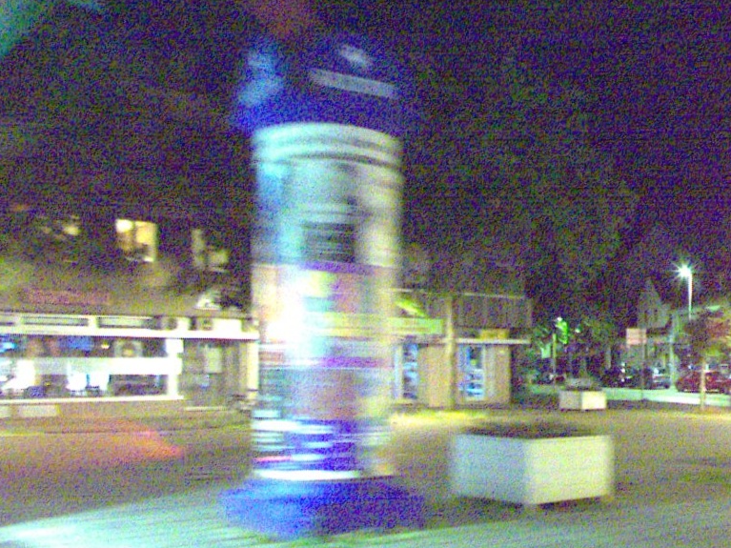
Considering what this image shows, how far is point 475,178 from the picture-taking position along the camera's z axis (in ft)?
96.3

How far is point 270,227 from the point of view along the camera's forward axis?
8.47 metres

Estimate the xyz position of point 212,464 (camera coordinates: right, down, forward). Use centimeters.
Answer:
(-224, 273, 1438)

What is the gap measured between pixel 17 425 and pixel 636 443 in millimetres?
15646

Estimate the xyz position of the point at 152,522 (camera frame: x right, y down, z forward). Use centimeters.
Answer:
(-188, 216, 872)

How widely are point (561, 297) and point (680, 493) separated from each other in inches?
1371

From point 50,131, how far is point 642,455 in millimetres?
14203

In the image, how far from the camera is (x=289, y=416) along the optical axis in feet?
26.7

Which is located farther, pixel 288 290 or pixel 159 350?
pixel 159 350

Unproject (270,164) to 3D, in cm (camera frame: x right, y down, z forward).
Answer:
(-79, -90, 851)

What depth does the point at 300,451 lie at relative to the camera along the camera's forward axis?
807cm

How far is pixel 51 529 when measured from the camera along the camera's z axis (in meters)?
8.40

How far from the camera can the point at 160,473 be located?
13124mm

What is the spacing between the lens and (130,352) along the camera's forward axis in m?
31.7

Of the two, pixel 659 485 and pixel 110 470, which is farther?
pixel 110 470

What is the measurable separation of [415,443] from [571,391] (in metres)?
17.5

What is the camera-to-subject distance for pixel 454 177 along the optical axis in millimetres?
27855

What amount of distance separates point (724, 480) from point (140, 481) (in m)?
7.27

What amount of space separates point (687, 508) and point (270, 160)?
16.9ft

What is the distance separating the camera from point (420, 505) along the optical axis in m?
9.60

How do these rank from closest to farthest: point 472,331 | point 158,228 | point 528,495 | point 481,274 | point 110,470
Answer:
point 528,495
point 110,470
point 158,228
point 481,274
point 472,331

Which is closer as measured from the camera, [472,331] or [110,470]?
[110,470]

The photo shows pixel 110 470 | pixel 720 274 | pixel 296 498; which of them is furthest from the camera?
pixel 720 274
